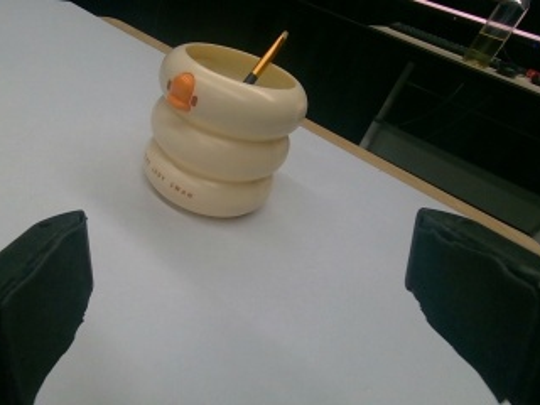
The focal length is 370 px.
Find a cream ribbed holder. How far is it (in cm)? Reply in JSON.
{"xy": [223, 120], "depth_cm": 21.9}
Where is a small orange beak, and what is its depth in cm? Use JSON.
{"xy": [181, 98], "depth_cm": 21.8}
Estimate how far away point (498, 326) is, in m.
0.07
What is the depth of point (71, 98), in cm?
35.7
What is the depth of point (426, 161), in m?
1.61
